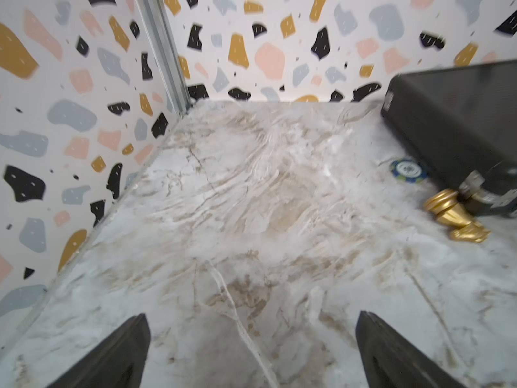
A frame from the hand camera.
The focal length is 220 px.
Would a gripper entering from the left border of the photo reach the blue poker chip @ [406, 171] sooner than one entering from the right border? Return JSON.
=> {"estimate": "no"}
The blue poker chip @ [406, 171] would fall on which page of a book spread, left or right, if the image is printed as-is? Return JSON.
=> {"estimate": "right"}
